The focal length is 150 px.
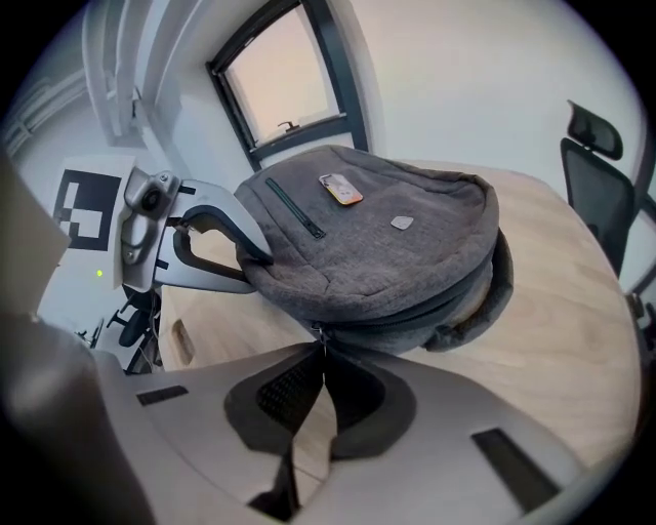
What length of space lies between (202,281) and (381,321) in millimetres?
146

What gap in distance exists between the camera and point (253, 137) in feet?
3.005

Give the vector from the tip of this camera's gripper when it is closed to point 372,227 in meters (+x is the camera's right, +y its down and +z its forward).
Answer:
(0.057, -0.096, 0.060)

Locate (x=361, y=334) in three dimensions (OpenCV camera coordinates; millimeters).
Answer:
(24, 49, 103)

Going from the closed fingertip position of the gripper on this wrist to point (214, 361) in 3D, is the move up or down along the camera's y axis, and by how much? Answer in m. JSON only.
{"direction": "down", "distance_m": 0.061}

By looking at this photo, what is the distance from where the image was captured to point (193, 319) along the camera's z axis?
0.196m

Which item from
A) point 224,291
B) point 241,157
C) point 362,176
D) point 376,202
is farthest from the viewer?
point 241,157

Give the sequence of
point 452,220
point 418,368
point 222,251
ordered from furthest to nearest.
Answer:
point 222,251 > point 452,220 > point 418,368

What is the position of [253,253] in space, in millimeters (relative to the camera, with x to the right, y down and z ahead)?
(-69, -11, 135)

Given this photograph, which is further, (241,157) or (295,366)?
(241,157)

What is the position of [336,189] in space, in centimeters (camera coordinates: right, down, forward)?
(1.3, -11.2, 21.3)

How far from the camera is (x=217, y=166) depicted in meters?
0.858

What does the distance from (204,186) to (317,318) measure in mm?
146

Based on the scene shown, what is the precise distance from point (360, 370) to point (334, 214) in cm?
17.4

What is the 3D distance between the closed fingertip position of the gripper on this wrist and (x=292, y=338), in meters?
0.048

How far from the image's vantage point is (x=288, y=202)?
0.210 m

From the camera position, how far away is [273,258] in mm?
149

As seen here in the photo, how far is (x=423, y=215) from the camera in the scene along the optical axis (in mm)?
155

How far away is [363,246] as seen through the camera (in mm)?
154

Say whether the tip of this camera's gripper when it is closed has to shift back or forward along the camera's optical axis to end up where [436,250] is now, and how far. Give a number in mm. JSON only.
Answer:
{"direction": "forward", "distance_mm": 23}

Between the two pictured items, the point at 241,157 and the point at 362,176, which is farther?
the point at 241,157

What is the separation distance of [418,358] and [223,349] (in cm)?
20.2

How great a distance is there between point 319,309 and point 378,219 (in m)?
0.124

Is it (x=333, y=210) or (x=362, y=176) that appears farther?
(x=362, y=176)

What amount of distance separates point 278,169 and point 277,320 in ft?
0.792

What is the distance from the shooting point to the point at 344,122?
23.46 inches

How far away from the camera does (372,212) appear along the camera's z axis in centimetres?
18.1
